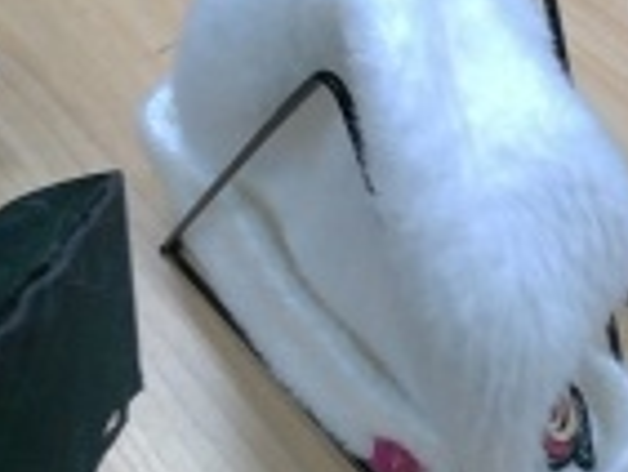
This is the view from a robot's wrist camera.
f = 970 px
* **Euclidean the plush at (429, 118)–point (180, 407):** 8 inches
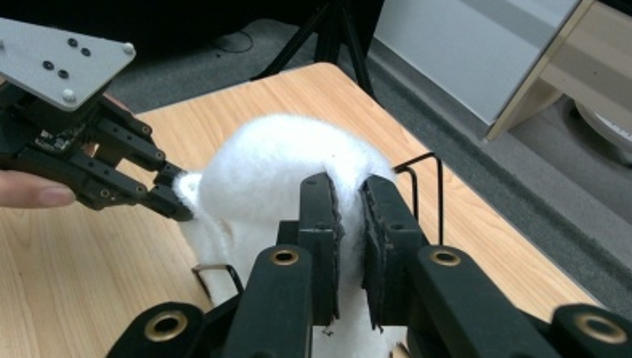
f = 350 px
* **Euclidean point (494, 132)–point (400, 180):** 45 inches
